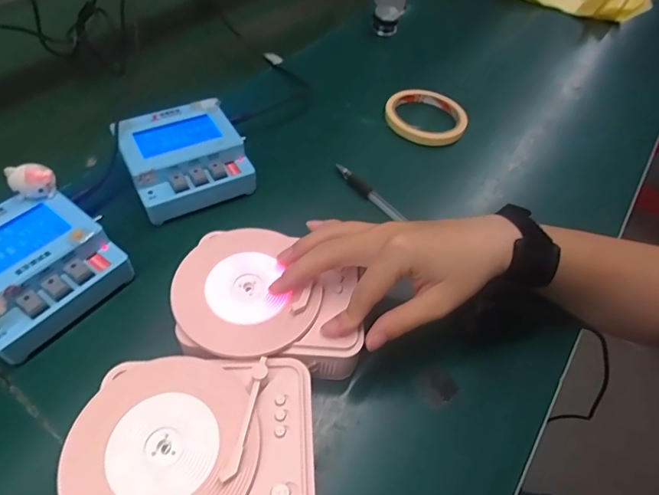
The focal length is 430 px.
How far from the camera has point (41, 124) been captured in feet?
1.837

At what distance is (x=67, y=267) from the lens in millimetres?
315

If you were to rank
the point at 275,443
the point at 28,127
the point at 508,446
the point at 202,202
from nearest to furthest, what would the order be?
the point at 275,443 < the point at 508,446 < the point at 202,202 < the point at 28,127

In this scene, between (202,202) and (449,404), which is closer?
(449,404)

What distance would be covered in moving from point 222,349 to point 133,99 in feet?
1.439

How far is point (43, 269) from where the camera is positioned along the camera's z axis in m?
0.302

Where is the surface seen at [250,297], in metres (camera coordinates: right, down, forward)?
(-0.055, 0.035, 0.300)

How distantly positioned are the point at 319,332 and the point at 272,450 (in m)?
0.078

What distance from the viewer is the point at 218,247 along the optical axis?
12.76 inches

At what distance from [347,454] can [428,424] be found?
0.061 m

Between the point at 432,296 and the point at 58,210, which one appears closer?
the point at 432,296

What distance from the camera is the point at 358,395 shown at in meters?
0.313

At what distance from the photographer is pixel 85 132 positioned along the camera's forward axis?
57.5cm

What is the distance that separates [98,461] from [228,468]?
0.069m

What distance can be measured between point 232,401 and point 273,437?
3.2 cm

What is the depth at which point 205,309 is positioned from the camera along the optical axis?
289 mm

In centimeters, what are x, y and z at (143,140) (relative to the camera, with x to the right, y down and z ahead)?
(-16.7, -9.6, 38.9)

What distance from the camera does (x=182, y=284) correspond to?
298mm

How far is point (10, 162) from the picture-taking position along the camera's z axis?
560 millimetres

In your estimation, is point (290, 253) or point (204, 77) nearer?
point (290, 253)

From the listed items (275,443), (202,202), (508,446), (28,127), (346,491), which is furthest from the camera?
(28,127)

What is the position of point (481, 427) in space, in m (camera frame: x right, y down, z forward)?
(0.109, 0.129, 0.311)

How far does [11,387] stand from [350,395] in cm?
23.2
